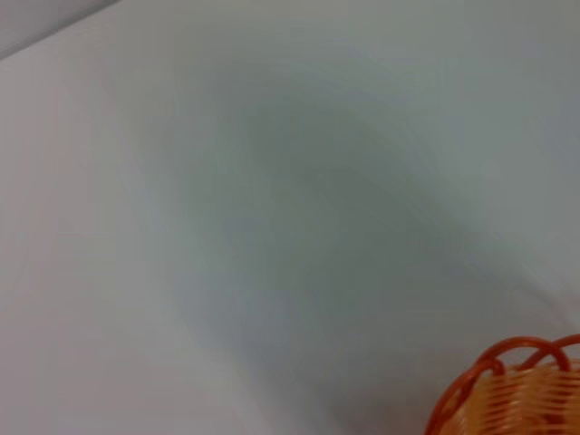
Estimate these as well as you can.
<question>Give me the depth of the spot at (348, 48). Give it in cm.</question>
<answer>30.6</answer>
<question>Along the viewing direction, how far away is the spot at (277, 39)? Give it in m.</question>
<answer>0.304</answer>
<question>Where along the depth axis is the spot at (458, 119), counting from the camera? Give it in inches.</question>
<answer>11.5</answer>
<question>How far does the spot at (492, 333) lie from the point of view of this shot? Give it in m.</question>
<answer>0.241</answer>
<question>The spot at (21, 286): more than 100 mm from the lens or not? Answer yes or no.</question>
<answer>Yes</answer>
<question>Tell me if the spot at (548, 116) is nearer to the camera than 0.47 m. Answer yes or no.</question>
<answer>Yes</answer>
